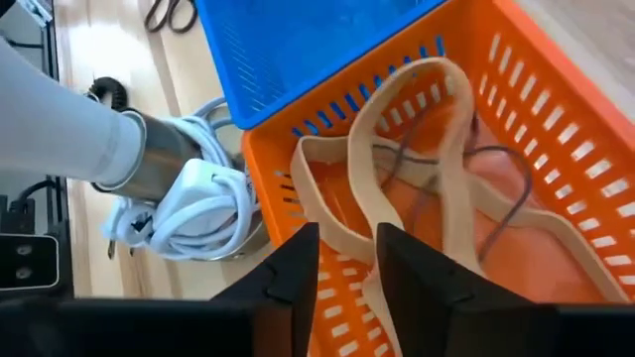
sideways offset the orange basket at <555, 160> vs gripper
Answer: Measured sideways from the fingers, the position of the orange basket at <555, 160> is 7.6 cm right.
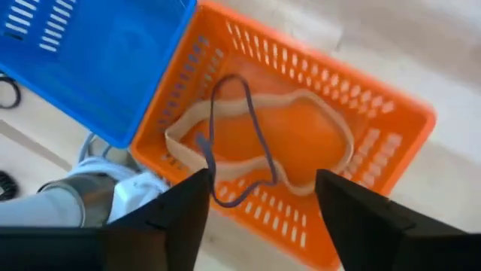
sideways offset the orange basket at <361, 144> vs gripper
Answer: Measured sideways from the fingers, the position of the orange basket at <361, 144> is 7.9 cm right.
